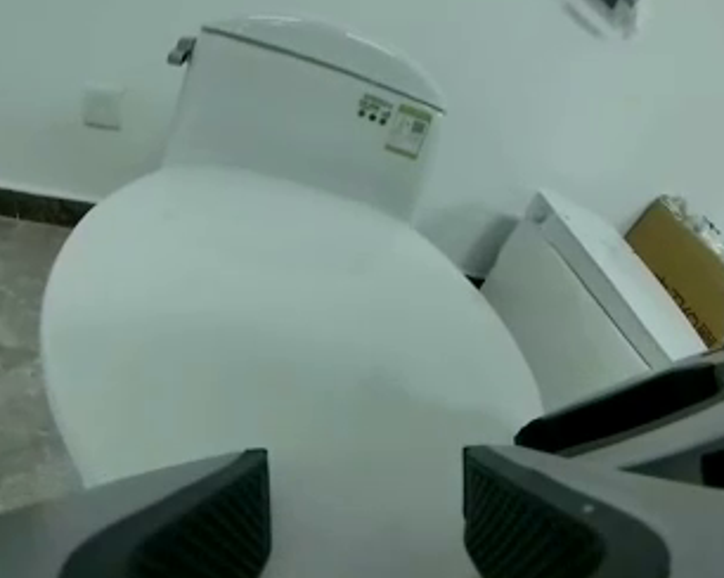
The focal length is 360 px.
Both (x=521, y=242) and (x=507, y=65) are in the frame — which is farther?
(x=521, y=242)

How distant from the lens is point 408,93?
1.528 ft

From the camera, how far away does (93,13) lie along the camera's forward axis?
503 millimetres

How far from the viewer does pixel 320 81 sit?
44.3 centimetres

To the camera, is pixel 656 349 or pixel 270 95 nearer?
pixel 270 95

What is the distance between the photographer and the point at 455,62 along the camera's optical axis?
72.5 cm

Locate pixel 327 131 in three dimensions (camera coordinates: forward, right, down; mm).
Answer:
(481, -49, -224)

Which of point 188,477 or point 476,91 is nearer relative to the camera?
point 188,477

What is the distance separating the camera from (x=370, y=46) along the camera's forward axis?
1.413ft

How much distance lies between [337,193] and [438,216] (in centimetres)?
57.4

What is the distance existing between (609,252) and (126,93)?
121.3 centimetres

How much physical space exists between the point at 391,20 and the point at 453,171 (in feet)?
1.40

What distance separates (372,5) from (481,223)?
27.59 inches

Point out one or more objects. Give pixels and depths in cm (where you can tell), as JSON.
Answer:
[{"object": "tank", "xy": [315, 107], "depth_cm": 46.0}, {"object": "lid", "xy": [289, 370]}]

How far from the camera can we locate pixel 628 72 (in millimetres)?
775

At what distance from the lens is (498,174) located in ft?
3.16

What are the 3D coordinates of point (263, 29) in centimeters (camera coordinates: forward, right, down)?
(39.1, -12.8, -33.4)

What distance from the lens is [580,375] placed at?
27.81 inches
